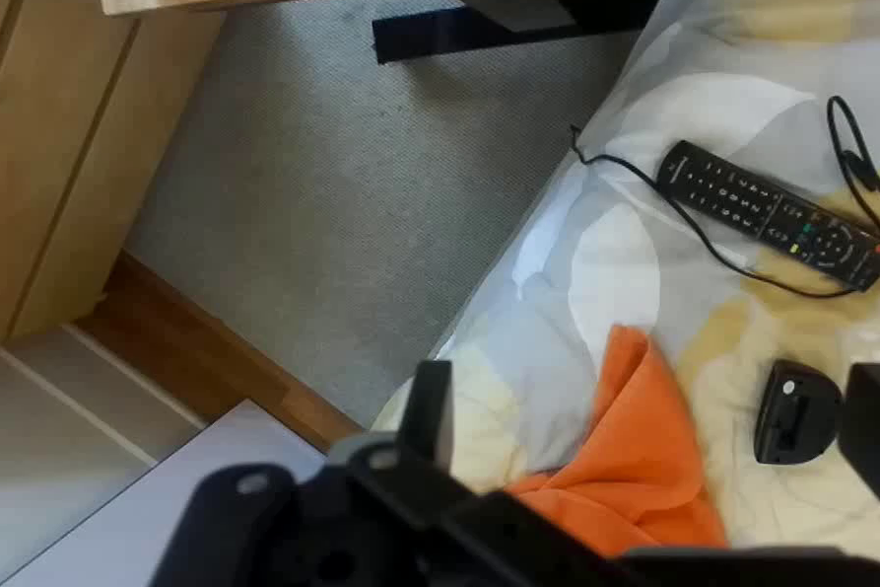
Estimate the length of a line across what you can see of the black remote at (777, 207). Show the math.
True size ≈ 4.8 cm
Edge pixels: (761, 241), (786, 189)
Apparent size = √((786 − 761)² + (241 − 189)²) = 58 px
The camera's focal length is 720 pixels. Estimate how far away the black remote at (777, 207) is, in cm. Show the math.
Distance from the camera = focal length × true size ÷ apparent size = 720 × 4.8 ÷ 58 = 59.6 cm
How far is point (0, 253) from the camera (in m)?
1.22
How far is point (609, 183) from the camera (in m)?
0.67
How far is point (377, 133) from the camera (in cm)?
137.5
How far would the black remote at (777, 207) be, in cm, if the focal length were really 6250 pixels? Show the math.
Distance from the camera = focal length × true size ÷ apparent size = 6250 × 4.8 ÷ 58 = 517.2 cm
